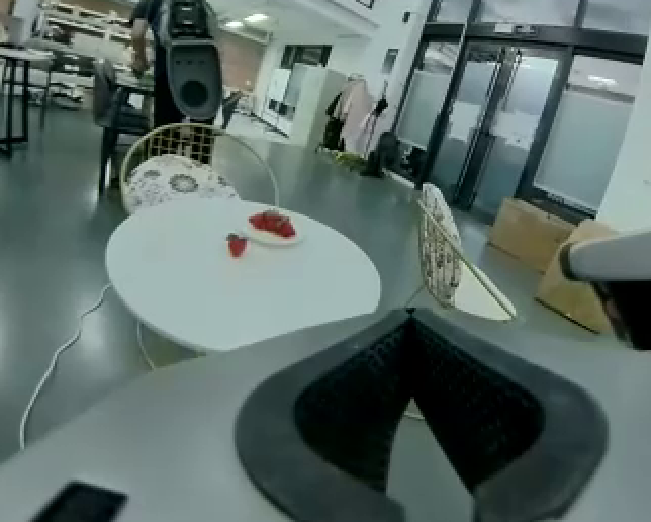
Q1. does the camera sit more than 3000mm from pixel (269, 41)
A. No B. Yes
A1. B. Yes

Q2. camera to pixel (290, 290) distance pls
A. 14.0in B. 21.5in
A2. B. 21.5in

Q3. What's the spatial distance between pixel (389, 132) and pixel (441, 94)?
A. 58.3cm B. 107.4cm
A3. B. 107.4cm

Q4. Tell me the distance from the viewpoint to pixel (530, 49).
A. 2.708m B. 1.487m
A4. A. 2.708m

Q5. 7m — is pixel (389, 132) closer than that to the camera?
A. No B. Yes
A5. B. Yes

